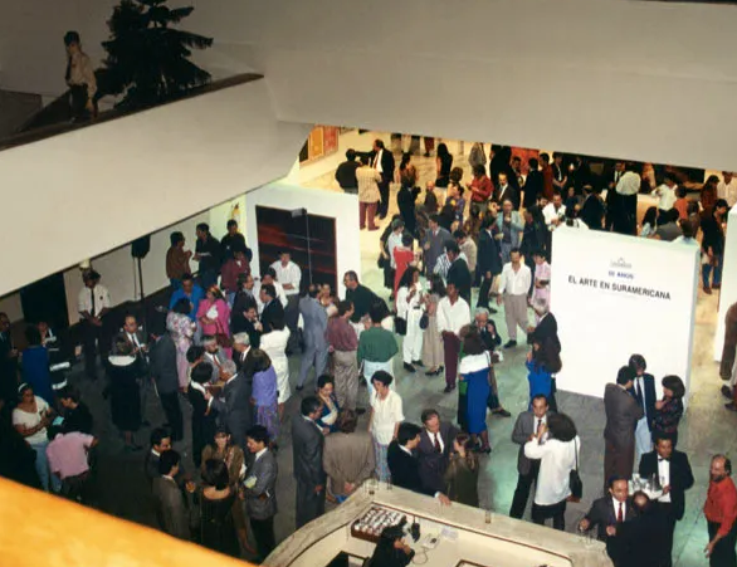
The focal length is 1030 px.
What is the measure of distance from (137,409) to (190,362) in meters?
0.83

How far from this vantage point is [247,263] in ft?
39.4

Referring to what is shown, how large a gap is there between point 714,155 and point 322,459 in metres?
4.92

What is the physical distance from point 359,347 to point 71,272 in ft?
15.0

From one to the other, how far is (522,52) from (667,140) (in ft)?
5.64

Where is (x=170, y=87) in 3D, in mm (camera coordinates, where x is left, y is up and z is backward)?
(2120, 2099, -11009)

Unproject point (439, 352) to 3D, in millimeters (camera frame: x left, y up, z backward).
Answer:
(-758, -738, -11072)

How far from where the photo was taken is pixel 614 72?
10.2 m

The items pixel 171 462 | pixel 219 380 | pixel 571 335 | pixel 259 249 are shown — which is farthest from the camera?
pixel 259 249

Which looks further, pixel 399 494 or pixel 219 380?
pixel 219 380

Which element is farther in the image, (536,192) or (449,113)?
(536,192)

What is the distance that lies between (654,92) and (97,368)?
266 inches

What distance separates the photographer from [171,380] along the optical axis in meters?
9.49

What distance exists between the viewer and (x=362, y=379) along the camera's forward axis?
11.2 meters

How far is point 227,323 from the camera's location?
10334mm

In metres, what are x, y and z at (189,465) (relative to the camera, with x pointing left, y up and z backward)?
(1.65, -1.67, -9.51)

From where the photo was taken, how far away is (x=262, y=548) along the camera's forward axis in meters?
7.97

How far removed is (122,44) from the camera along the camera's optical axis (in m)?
10.7

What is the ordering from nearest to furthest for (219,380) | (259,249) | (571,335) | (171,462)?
(171,462) < (219,380) < (571,335) < (259,249)

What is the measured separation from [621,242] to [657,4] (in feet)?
7.44

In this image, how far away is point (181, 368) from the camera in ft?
33.9

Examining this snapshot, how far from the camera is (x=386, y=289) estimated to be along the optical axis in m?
13.8

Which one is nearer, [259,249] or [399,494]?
[399,494]
